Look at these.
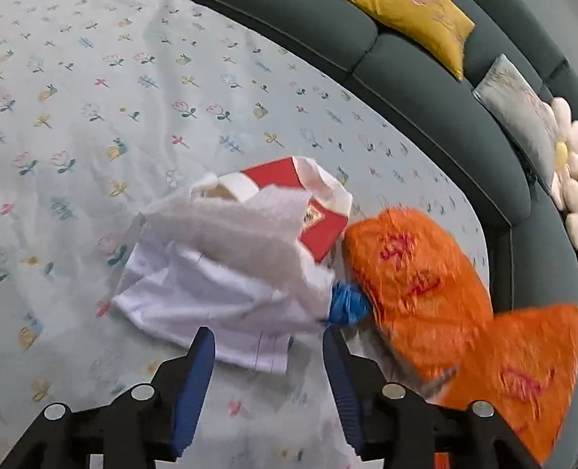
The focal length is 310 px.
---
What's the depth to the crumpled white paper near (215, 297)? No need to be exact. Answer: ~0.15 m
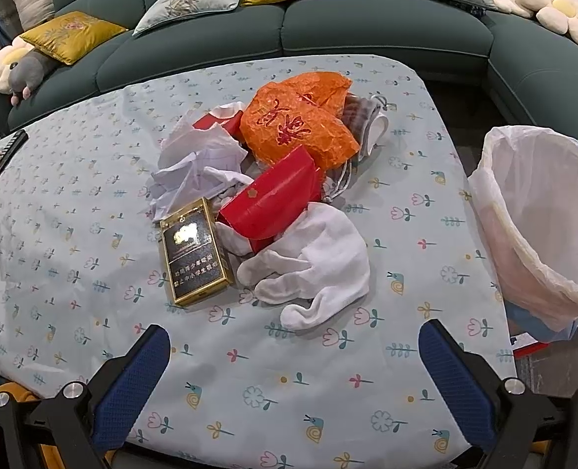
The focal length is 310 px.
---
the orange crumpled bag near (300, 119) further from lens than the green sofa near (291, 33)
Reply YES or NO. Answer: NO
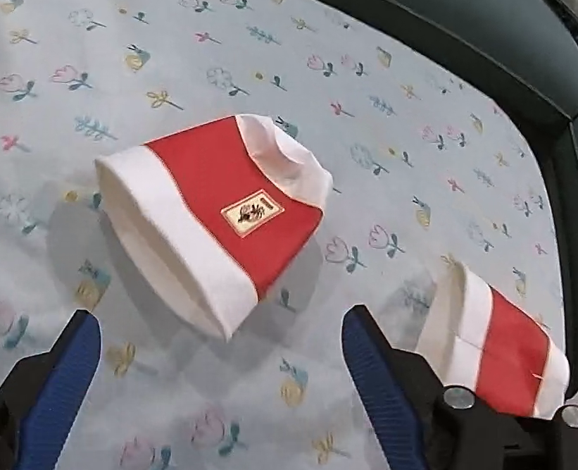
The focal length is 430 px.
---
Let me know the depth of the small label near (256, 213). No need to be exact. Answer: ~0.18 m
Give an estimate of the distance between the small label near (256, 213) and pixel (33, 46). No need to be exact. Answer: ~0.16 m
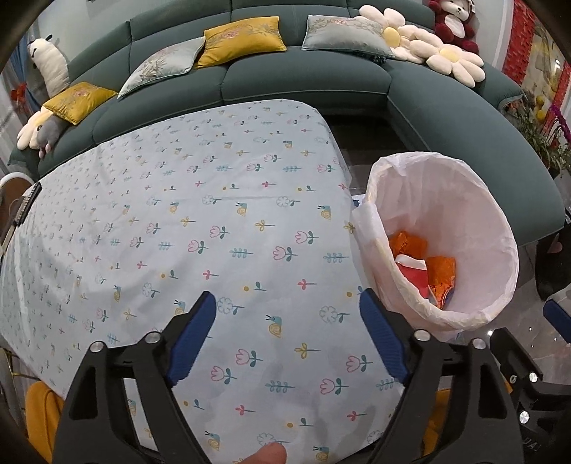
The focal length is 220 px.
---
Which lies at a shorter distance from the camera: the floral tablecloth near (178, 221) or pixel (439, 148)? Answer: the floral tablecloth near (178, 221)
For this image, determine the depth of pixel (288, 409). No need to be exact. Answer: ~0.14 m
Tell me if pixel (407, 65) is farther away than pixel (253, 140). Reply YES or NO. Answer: YES
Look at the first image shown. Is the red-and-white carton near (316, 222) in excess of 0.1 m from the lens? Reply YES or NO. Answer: YES
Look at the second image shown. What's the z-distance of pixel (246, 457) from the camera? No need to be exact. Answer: ~0.18 m
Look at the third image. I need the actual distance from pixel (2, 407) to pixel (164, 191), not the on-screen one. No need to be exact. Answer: ~0.11 m
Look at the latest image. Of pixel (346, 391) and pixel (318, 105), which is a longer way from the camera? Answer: pixel (318, 105)
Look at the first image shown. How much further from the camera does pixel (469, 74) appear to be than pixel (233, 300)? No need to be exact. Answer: ~0.79 m
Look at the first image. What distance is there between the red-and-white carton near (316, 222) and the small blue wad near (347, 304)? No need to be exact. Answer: ~0.06 m
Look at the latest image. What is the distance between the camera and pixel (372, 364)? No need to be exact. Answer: ~0.16 m
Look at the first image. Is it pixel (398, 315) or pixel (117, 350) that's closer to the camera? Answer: pixel (117, 350)
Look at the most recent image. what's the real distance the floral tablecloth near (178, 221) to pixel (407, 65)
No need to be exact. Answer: ~1.23 m
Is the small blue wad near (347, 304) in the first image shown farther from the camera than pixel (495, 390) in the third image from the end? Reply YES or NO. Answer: YES
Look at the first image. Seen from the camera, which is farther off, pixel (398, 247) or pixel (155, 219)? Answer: pixel (398, 247)
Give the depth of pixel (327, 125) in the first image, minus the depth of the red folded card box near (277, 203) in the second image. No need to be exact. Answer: 0.07 m
